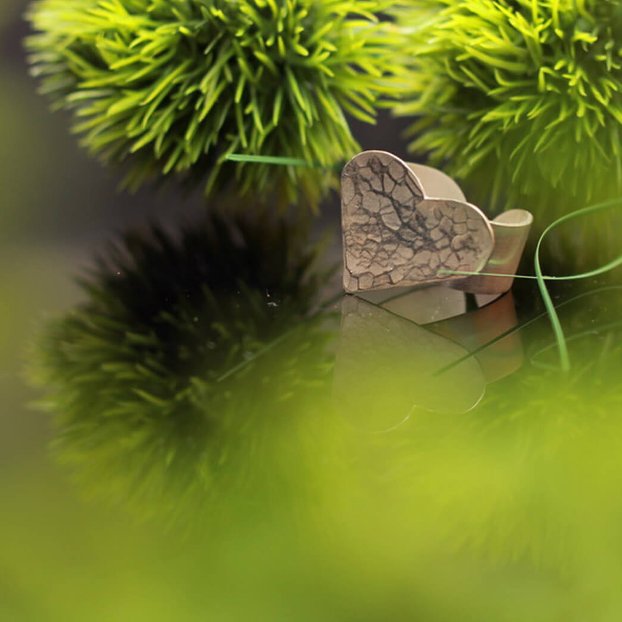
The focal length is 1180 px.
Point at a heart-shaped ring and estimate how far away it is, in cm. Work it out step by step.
Position in the image: (421, 230)
Edges: (341, 203), (517, 262)
Size in the image = √((517 - 341)² + (262 - 203)²) = 186 px
Physical size ≈ 2.3 cm
Distance = focal length · physical size / size in the image = 1180 · 2.3 / 186 = 14.6 cm
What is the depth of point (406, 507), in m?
0.11
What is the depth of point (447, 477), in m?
0.12
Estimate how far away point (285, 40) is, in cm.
15.8
